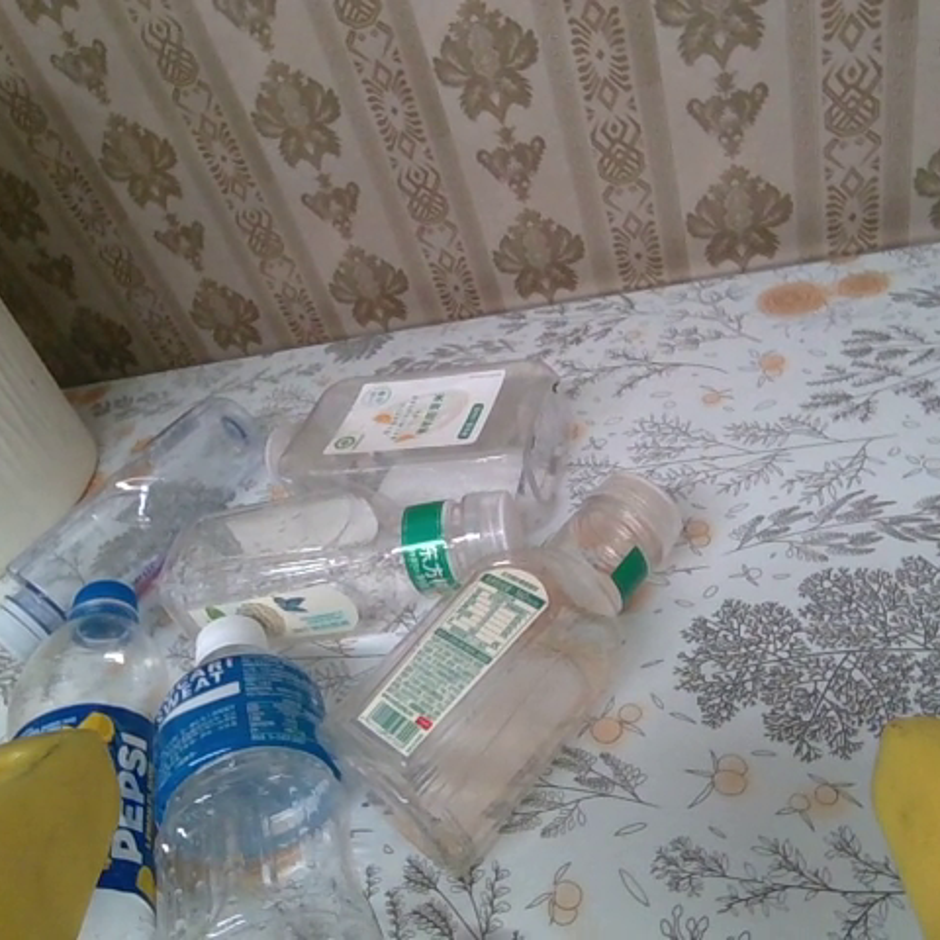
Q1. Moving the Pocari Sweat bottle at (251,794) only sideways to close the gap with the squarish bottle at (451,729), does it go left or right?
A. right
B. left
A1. A. right

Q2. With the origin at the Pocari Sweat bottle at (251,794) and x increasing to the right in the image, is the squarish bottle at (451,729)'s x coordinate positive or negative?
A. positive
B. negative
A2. A. positive

